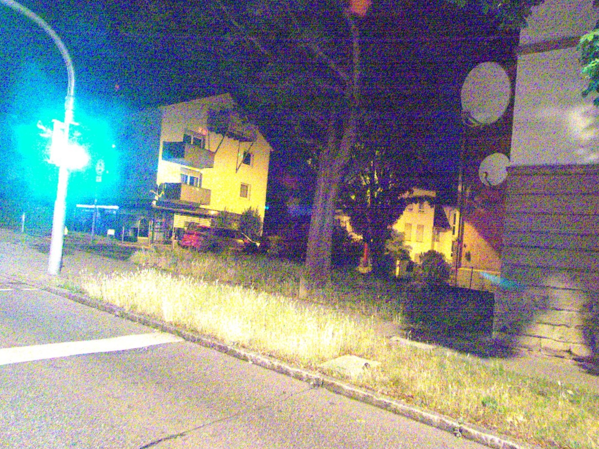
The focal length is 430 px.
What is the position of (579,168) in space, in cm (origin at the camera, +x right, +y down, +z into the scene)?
(440, -86, 636)

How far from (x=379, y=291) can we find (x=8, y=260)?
940 centimetres

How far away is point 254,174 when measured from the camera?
37.9 metres

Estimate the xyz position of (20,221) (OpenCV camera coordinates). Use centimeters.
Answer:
(-1553, -9, 2635)

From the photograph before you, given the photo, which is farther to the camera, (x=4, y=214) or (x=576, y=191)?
(x=4, y=214)

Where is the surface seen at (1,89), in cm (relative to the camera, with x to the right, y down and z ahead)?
(-1602, -701, 2587)

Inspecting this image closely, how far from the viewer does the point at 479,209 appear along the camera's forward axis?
805 inches

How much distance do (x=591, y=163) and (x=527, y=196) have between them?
1023 millimetres

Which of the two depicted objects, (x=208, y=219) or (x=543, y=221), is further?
(x=208, y=219)

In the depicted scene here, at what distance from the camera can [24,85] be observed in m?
26.2

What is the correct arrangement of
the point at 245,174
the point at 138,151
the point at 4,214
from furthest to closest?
1. the point at 245,174
2. the point at 138,151
3. the point at 4,214

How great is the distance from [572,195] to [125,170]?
3221cm

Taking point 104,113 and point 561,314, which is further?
point 104,113

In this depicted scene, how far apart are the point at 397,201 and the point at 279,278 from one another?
12.1 m

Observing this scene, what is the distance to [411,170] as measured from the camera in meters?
20.8

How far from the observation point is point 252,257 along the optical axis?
16267mm

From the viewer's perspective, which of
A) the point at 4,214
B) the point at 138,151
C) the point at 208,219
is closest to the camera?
the point at 4,214

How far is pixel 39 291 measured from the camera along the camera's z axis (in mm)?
8245

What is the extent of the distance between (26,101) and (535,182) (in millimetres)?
28158

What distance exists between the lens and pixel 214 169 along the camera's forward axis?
34469 millimetres

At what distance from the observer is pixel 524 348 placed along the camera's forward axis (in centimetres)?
657

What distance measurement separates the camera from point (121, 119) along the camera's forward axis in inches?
1330

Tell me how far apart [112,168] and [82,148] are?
2576cm
